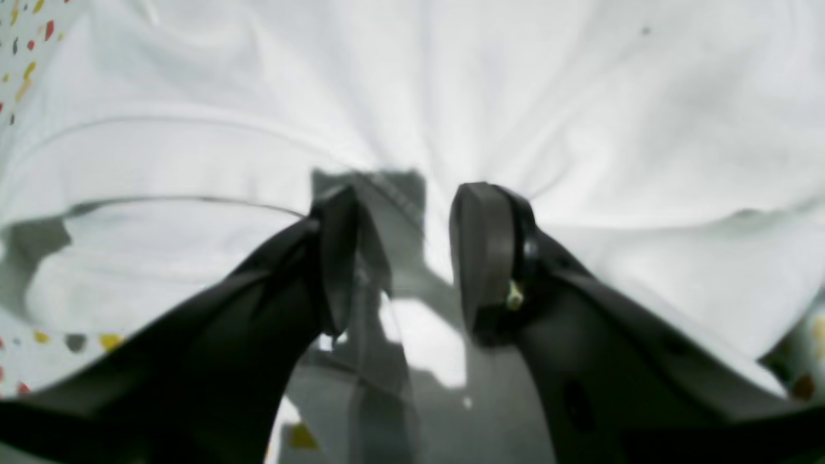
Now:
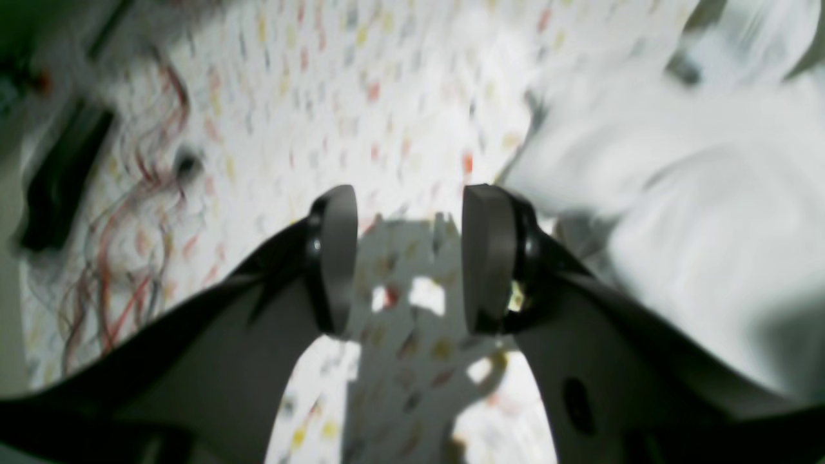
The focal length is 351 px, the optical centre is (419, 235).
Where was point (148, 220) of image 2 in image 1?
out of view
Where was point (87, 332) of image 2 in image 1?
out of view
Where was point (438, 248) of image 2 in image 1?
hidden
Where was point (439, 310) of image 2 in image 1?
hidden
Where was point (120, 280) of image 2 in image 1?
out of view
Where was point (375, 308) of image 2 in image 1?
hidden
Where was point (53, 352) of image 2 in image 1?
out of view
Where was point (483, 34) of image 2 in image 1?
out of view
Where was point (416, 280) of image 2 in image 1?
hidden
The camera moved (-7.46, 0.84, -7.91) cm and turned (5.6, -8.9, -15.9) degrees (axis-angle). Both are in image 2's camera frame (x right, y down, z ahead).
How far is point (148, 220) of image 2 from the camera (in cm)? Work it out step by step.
In image 1: out of view, so can't triangulate
Estimated depth ≈ 33.6 cm
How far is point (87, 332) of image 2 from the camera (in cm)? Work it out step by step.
In image 1: out of view, so can't triangulate
Estimated depth ≈ 33.3 cm
